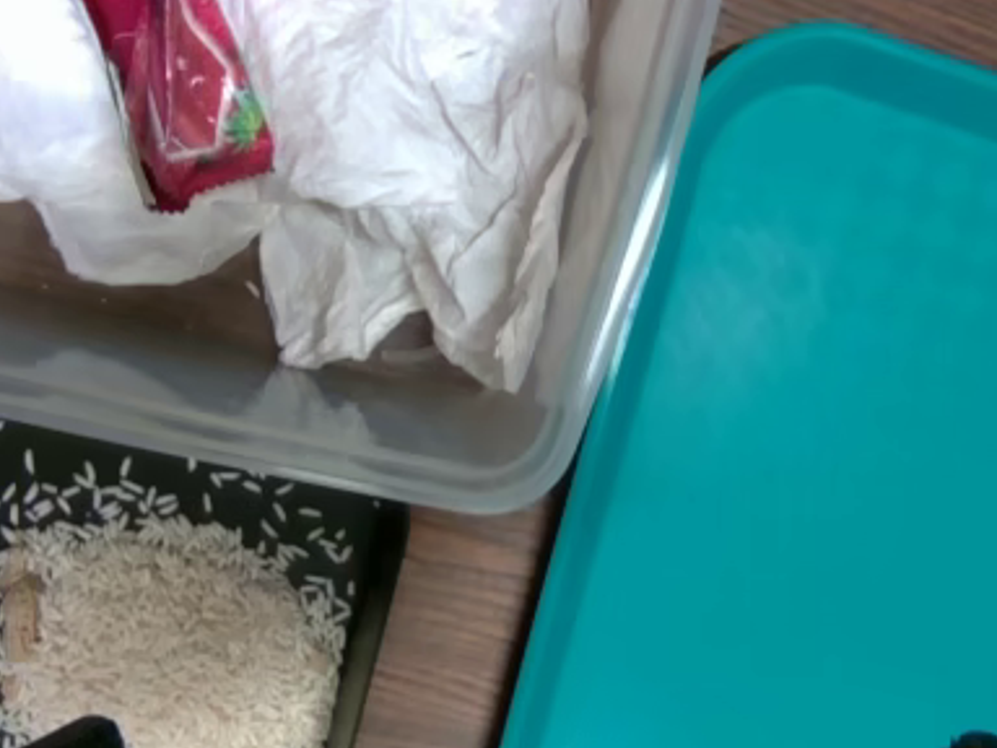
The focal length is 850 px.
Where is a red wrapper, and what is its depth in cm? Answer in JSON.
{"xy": [203, 144], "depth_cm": 21.9}
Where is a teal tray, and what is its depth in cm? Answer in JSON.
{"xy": [969, 494], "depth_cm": 29.9}
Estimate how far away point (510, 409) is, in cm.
22.4
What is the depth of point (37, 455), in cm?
26.2
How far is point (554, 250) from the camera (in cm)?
22.0
